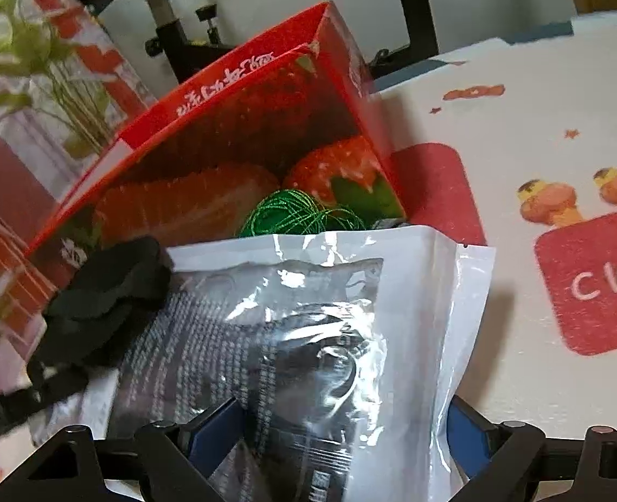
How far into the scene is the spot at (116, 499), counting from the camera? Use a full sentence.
The spot at (116, 499) appears at a camera distance of 5.8 centimetres.

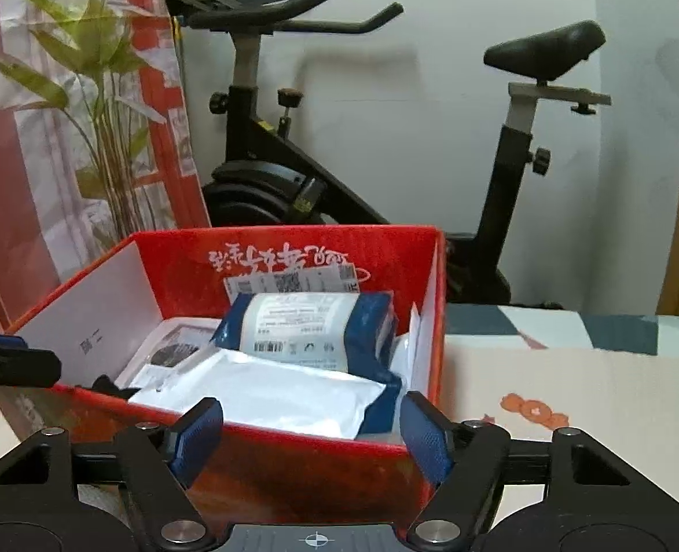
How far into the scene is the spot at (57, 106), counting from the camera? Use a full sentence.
The spot at (57, 106) appears at a camera distance of 52.9 centimetres.

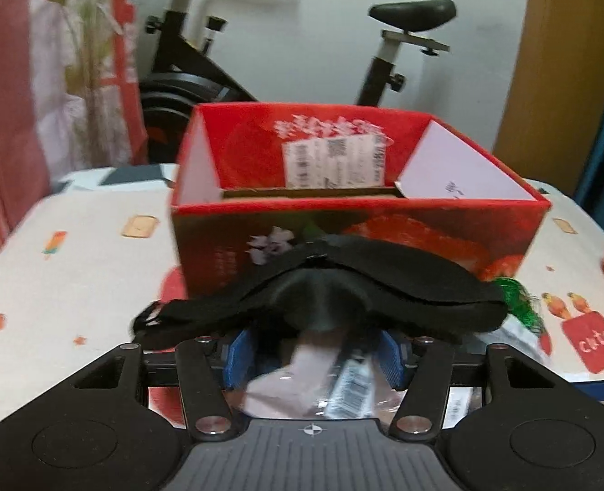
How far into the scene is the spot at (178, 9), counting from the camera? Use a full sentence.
The spot at (178, 9) appears at a camera distance of 67.6 centimetres.

